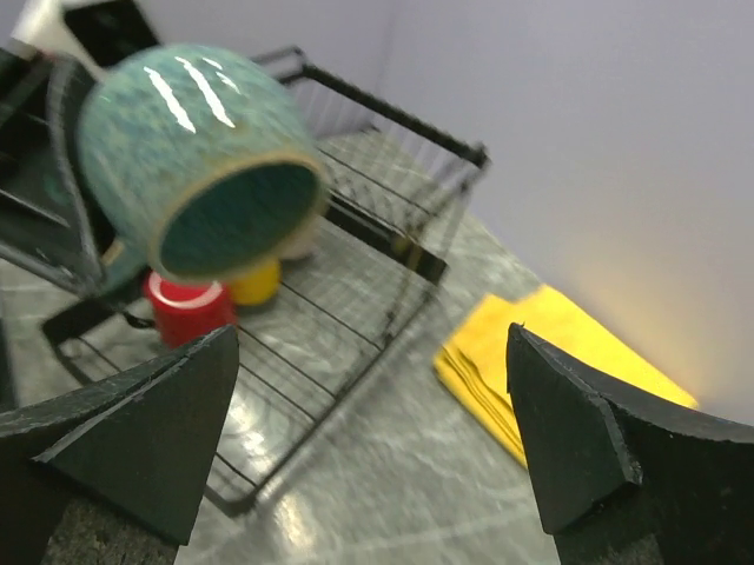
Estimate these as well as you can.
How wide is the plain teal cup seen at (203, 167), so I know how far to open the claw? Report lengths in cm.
Probably around 9.8 centimetres.

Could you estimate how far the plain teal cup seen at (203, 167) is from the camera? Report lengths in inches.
Its depth is about 7.1 inches.

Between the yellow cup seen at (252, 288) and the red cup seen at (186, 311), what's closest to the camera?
The red cup is the nearer one.

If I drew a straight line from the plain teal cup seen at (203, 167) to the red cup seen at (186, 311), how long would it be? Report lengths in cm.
They're about 33.8 centimetres apart.

